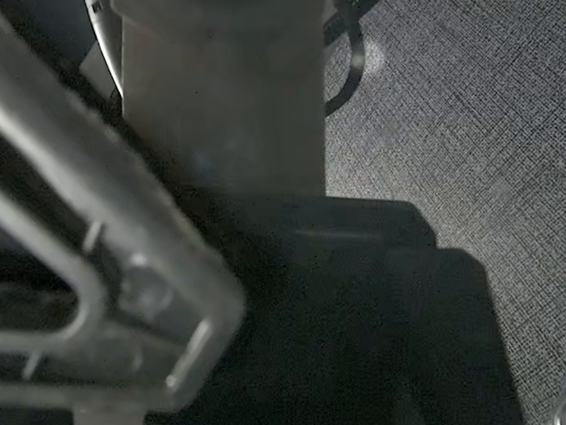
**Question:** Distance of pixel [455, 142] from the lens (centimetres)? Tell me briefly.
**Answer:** Seen from the camera, pixel [455, 142] lies at a depth of 21.8 cm.

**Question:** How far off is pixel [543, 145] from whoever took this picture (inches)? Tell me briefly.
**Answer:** Pixel [543, 145] sits 8.4 in from the camera.

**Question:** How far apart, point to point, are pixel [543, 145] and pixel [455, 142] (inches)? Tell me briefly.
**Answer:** distance from pixel [543, 145] to pixel [455, 142] is roughly 1.1 in

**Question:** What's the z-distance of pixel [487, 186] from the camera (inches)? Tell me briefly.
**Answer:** Pixel [487, 186] appears at a camera distance of 8.6 in.

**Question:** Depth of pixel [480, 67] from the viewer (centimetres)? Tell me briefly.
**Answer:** Relative to the camera, pixel [480, 67] sits at a depth of 21.5 cm.

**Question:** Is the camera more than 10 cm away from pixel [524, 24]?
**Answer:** Yes

